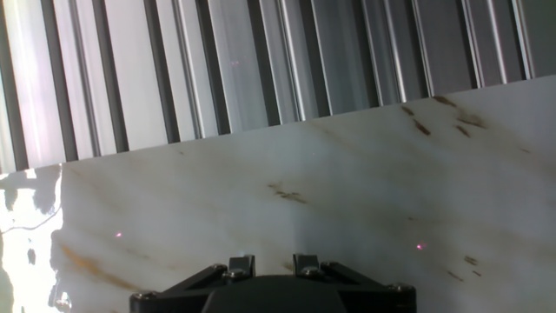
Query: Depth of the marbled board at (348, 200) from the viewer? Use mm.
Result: The depth is 304 mm.
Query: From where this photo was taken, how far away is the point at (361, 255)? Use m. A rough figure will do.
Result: Looks like 0.30 m.
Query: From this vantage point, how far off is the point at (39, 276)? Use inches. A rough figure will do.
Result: Looks like 12 in.
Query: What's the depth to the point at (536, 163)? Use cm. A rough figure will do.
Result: Somewhere near 30 cm.
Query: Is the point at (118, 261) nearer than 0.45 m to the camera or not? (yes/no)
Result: Yes
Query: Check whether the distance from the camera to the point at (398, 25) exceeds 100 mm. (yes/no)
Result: Yes
